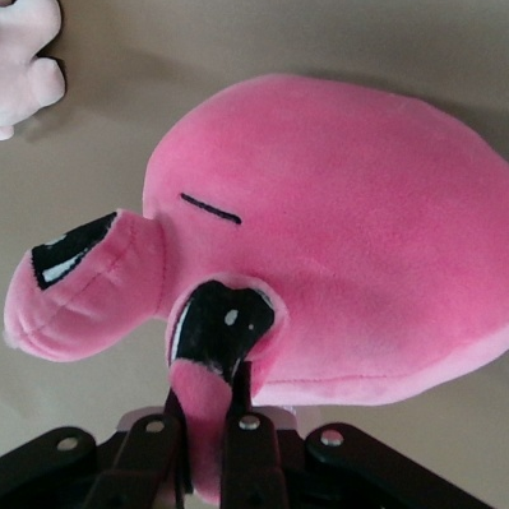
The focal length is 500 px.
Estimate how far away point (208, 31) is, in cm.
34.2
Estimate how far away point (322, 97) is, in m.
0.218
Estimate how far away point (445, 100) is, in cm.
27.6
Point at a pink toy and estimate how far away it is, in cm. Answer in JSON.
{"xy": [333, 235], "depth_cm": 17.3}
